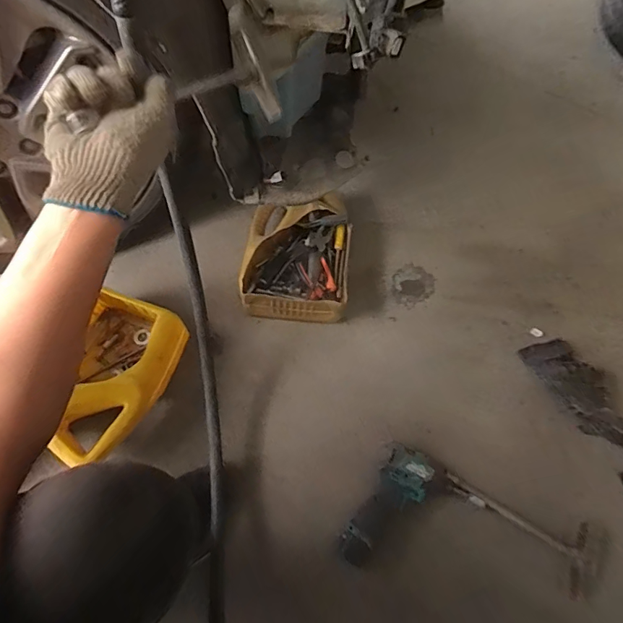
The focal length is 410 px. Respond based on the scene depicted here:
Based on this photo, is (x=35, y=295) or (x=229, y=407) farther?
(x=229, y=407)

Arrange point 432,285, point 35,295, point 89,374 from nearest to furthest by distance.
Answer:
1. point 35,295
2. point 89,374
3. point 432,285

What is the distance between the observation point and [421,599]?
2.663 feet

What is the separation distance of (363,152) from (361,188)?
116mm

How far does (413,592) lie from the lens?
33.93 inches

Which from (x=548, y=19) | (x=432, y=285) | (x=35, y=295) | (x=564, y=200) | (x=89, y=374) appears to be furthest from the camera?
(x=548, y=19)

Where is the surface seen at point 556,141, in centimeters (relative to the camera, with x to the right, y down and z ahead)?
(64.7, -45.0, 107.6)

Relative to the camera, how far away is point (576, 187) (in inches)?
40.44

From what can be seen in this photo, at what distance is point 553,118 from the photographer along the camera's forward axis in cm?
110.3

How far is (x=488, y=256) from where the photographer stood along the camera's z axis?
92.4cm

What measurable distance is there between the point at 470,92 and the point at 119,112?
1085 mm

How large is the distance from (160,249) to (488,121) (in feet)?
2.979

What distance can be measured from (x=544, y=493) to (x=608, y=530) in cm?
19.0

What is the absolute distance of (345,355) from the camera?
80.3cm

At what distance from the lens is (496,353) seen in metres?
0.841

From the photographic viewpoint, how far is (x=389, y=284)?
2.908 ft

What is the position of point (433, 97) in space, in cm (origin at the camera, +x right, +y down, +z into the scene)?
(33.1, -58.0, 110.5)

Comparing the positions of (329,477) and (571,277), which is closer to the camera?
(329,477)

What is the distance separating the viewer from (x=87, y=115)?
322 millimetres

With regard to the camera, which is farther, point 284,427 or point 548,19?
point 548,19

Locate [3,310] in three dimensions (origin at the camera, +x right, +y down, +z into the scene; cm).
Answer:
(-23.6, -0.1, 31.2)

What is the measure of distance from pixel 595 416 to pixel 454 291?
34.6 cm

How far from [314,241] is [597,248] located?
679 mm
